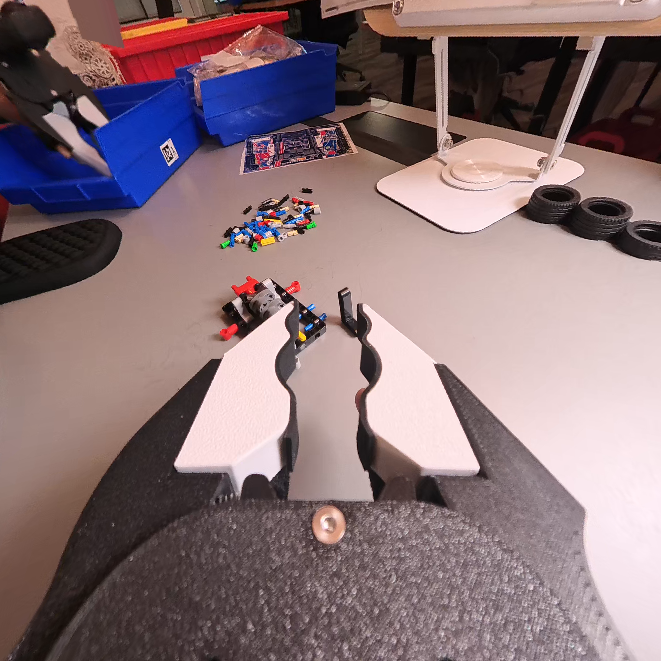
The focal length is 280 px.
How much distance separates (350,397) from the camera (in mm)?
203

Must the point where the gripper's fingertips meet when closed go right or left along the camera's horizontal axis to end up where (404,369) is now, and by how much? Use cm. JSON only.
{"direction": "right", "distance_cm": 2.4}

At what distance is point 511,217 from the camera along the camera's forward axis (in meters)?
0.313

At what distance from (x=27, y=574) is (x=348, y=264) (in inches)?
12.47

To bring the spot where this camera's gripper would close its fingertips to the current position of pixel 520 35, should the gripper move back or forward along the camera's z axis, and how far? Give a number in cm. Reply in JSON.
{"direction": "forward", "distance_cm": 8.1}

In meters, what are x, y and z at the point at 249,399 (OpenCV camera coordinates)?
(-0.023, 0.020, 0.079)

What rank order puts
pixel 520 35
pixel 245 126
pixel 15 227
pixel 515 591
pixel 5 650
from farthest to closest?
pixel 245 126, pixel 15 227, pixel 520 35, pixel 5 650, pixel 515 591

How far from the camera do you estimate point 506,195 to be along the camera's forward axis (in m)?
0.333

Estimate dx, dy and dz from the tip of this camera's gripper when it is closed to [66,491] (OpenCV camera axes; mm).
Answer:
(-177, 122, 33)

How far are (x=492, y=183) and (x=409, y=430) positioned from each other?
38.9 cm

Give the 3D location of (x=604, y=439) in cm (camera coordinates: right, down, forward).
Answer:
(16.6, 6.6, 16.8)

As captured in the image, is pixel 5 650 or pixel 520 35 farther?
pixel 520 35

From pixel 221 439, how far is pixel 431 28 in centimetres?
40.5

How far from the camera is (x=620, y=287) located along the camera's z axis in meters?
0.236

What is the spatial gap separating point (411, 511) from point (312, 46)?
83.4 cm

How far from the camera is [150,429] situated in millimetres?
71

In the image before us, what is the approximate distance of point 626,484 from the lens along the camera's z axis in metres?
0.154

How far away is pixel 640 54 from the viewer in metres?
1.031

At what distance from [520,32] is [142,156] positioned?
484 mm

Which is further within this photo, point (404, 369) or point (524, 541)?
point (404, 369)

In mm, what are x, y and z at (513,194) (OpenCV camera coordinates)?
(220, -163, 333)

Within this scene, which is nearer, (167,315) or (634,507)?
(634,507)

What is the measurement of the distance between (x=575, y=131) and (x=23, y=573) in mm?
2281

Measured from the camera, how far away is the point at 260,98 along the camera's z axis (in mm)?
527

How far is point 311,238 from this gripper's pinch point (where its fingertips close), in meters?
0.206

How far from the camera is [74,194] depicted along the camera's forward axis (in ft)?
1.330

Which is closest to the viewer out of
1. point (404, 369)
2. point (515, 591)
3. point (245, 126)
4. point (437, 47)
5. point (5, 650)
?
point (515, 591)
